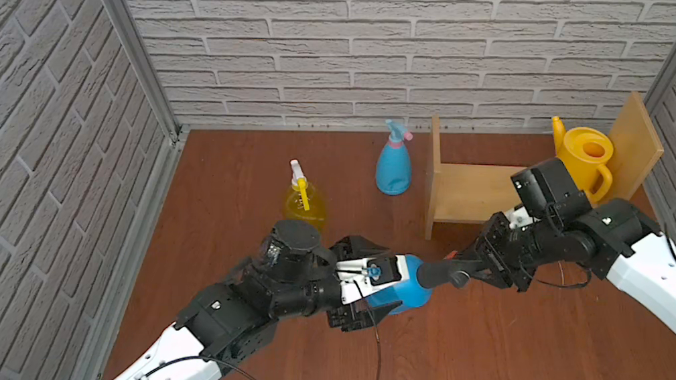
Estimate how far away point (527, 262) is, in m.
0.640
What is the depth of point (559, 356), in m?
0.880
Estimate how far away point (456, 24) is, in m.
1.042
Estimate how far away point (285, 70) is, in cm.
113.4
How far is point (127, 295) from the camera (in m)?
0.960
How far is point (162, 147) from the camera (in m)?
1.246
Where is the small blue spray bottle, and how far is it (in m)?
(392, 171), 1.054 m
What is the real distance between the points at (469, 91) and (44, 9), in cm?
86.0
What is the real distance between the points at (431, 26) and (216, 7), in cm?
45.3
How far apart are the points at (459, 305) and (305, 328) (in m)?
0.297
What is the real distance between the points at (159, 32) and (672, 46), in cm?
112.6
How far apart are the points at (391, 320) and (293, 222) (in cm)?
44.1
